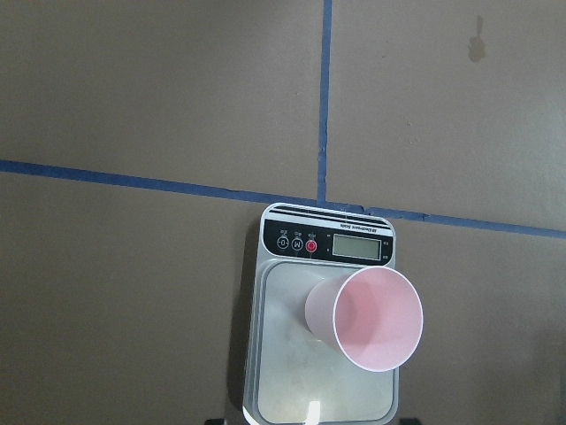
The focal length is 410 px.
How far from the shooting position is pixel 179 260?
1.255 feet

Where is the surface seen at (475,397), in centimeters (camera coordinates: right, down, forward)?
(21.7, 20.7, 46.4)

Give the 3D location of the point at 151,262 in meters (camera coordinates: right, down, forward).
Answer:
(-0.120, 0.043, 0.374)

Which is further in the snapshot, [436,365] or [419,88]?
[419,88]

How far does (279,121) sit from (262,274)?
0.537 ft

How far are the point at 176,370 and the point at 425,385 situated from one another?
266mm

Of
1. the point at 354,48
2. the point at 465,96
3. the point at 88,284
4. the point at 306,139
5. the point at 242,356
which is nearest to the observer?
the point at 88,284

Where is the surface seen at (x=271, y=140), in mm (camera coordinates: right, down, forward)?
(-13, -77, 427)

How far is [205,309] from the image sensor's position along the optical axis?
1.259 feet

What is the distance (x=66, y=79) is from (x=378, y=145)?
1.060 ft

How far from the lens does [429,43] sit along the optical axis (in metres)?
0.511

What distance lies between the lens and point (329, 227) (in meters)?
0.414

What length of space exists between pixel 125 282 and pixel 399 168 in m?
0.315

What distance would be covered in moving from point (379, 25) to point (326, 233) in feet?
0.875

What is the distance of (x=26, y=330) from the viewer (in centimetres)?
33.6

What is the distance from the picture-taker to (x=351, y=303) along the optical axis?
1.277ft

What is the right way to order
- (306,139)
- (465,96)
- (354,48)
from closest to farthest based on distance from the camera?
(306,139) → (354,48) → (465,96)

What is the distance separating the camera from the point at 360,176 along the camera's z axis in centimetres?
45.5

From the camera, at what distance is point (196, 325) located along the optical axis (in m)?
0.379

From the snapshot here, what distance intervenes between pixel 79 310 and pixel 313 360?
0.692 feet

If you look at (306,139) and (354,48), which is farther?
(354,48)

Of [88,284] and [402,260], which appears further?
[402,260]

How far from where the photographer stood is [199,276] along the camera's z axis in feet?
1.267
